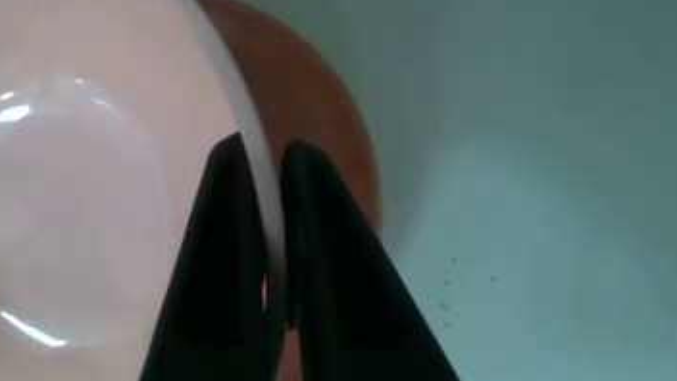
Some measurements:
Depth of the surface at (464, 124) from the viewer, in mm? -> 189 millimeters
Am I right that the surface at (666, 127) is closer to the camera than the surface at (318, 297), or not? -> no
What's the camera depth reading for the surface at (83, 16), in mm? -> 126 millimeters
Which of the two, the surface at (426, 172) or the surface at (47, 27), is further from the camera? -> the surface at (426, 172)
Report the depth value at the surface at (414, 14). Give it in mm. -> 206 millimeters
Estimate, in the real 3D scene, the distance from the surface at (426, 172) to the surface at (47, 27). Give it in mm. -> 109 millimeters
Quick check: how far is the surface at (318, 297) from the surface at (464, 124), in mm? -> 117 millimeters
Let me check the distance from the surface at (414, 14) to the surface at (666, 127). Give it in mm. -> 78 millimeters
